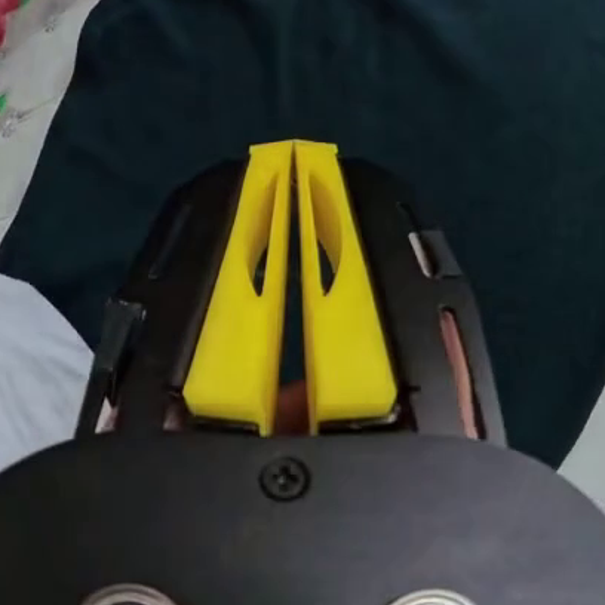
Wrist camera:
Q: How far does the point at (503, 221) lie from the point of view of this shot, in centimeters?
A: 27.4 cm
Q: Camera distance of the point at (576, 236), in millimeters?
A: 263 mm
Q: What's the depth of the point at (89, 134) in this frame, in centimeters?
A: 37.4 cm
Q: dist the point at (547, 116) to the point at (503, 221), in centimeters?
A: 8.6 cm
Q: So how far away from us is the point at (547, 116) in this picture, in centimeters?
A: 25.5 cm
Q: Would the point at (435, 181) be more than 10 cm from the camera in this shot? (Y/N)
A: Y
